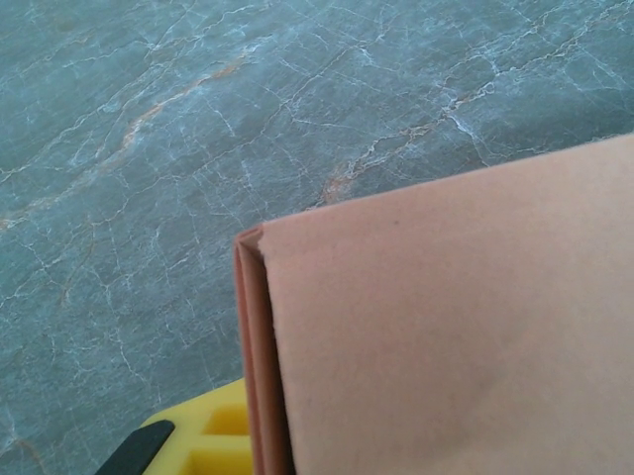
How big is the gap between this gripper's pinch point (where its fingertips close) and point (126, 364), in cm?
9.1

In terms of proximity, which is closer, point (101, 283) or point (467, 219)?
point (467, 219)

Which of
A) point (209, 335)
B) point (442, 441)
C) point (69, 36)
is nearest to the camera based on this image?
point (442, 441)

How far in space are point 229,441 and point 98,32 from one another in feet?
0.90

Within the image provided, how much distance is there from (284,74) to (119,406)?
6.60 inches

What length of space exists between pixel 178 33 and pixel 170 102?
2.20 inches

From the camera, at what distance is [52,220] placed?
0.18 metres

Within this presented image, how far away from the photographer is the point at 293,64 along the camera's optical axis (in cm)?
20.3

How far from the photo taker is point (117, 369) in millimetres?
147

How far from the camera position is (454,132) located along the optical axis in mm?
170

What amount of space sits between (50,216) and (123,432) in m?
0.11

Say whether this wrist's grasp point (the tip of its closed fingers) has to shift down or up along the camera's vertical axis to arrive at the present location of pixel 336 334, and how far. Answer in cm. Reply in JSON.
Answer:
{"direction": "up", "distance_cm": 2.2}

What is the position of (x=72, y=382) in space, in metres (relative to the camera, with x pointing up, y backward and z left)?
(-0.055, -0.148, 0.092)

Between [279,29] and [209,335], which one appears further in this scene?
[279,29]

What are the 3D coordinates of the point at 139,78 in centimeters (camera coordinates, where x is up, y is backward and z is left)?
(9.0, -21.8, 9.7)

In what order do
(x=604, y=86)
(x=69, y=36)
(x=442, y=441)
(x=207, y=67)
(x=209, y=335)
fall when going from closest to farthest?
(x=442, y=441) → (x=209, y=335) → (x=604, y=86) → (x=207, y=67) → (x=69, y=36)

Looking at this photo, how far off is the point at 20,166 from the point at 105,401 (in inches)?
5.43

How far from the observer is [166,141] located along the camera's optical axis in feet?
0.64

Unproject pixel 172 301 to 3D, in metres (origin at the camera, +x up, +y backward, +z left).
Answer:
(-0.025, -0.156, 0.056)

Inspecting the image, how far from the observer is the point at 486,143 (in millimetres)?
165

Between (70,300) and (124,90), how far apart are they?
12.1 centimetres

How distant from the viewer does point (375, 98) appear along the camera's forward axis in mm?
185

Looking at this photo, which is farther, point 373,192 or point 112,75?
point 112,75

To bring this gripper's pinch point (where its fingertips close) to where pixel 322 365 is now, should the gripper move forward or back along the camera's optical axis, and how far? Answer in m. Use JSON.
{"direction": "back", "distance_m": 0.042}

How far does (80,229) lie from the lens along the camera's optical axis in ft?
0.59

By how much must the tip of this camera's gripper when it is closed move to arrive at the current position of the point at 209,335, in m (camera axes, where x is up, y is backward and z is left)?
(-0.002, -0.054, 0.040)

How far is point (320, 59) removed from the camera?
0.662ft
